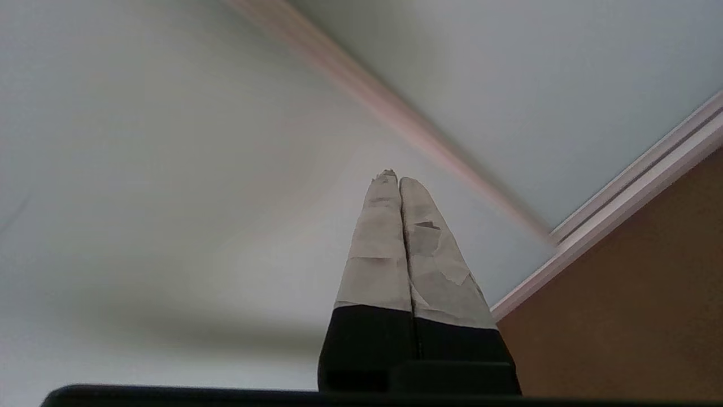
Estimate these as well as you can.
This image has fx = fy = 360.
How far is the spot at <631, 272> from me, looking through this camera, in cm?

Maybe 73.4 cm.

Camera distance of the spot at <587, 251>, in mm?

Looks like 793 mm.

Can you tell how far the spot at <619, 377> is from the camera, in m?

Close to 0.693 m.

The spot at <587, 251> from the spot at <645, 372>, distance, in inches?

My estimate is 9.7 in.

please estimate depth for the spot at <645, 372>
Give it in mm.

Roughly 673 mm.

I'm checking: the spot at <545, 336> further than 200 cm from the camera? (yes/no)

no

